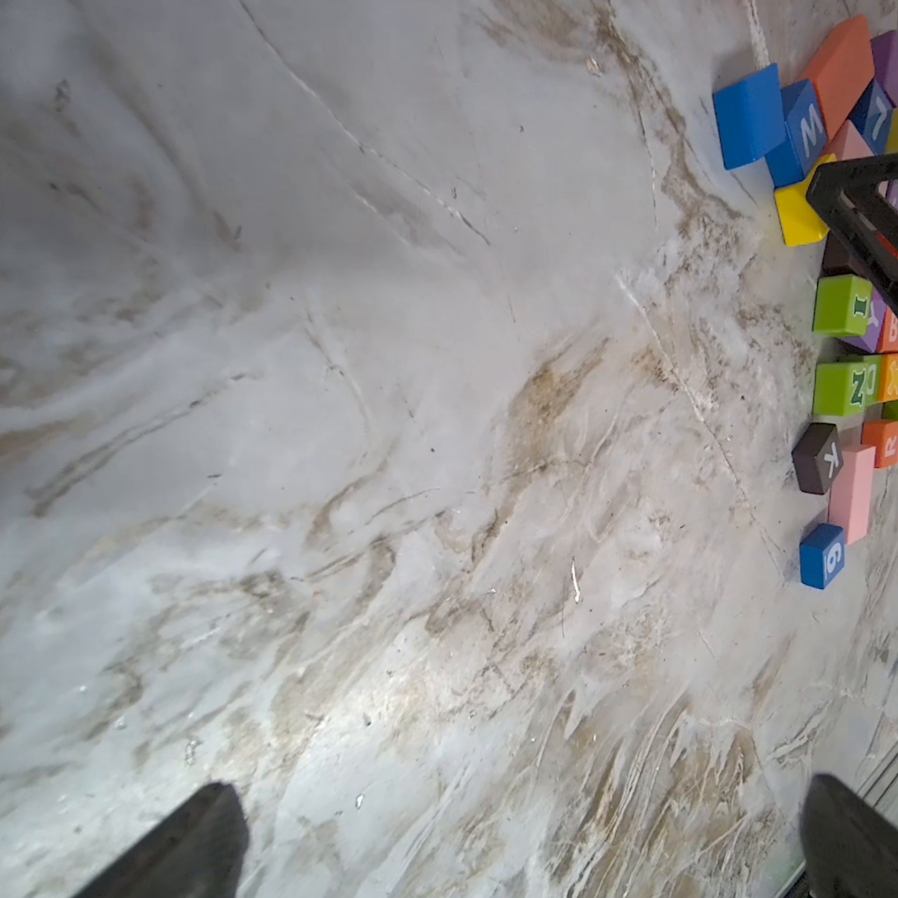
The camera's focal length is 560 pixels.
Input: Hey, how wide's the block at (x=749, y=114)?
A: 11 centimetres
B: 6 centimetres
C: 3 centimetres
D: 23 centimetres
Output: C
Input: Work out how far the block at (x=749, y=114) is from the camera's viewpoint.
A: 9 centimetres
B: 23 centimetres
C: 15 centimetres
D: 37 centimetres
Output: B
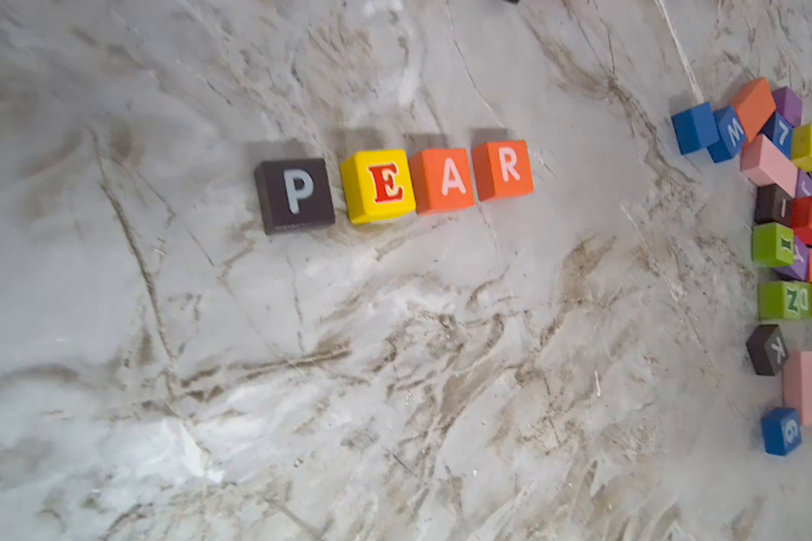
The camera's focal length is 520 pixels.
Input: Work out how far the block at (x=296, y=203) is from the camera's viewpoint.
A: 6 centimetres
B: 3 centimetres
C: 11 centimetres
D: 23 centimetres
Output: D
